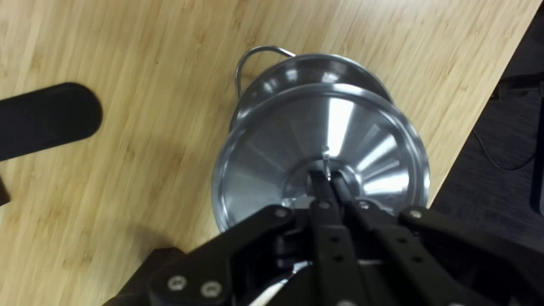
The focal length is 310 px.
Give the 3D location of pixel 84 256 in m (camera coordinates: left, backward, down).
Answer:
(0.174, -0.291, 0.095)

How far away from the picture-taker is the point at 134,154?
0.270m

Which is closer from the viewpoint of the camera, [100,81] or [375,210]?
[375,210]

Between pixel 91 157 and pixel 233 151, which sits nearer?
pixel 233 151

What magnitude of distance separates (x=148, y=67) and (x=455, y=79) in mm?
258

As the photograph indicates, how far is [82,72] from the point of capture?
0.833 ft

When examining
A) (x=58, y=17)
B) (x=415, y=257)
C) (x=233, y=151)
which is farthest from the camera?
(x=58, y=17)

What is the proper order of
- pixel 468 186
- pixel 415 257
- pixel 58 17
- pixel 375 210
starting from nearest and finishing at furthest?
1. pixel 415 257
2. pixel 375 210
3. pixel 58 17
4. pixel 468 186

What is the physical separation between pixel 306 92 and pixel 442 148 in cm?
18.4

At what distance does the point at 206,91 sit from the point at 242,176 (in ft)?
0.389

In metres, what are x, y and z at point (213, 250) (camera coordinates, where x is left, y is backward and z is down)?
(0.019, -0.099, 0.030)

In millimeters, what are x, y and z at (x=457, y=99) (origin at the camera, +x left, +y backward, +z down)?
(-161, -271, -48)

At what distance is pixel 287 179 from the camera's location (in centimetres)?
16.4

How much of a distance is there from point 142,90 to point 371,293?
238 mm

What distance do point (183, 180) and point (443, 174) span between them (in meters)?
0.235

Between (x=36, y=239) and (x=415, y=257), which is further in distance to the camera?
(x=36, y=239)

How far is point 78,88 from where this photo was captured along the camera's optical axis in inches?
9.98

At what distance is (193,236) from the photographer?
0.289m

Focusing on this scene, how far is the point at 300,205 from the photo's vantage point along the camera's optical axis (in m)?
0.147

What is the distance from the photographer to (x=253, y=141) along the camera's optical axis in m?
0.164

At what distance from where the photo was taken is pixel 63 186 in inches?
10.84

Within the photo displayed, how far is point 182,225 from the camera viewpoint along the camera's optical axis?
11.29 inches

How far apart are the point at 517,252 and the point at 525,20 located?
25.2cm
